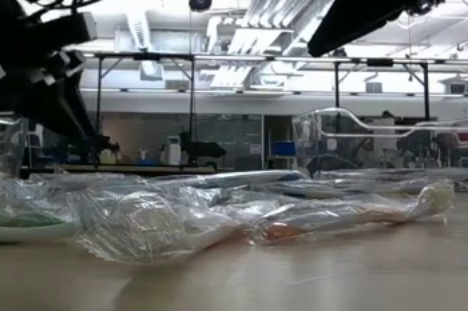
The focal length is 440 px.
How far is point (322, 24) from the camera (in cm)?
37.4
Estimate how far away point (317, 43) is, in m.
0.380
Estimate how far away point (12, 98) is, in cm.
39.7
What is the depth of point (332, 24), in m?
0.370
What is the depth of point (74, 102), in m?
0.511
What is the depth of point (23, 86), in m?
0.393
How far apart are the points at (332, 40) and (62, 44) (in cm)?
26.2
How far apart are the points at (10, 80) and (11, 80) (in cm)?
0.1
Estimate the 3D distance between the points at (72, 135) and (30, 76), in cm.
10.2
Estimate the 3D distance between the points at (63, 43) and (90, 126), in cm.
10.8
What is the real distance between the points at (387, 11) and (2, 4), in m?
0.362
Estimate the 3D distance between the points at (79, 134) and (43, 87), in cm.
6.9
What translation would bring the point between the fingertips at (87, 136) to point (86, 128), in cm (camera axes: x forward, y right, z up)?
1.4, -0.4, 0.9
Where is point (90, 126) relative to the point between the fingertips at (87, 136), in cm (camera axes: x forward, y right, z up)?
1.2, 0.1, 1.2
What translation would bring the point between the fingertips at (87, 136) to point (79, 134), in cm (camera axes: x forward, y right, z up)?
-2.3, -0.4, 0.4
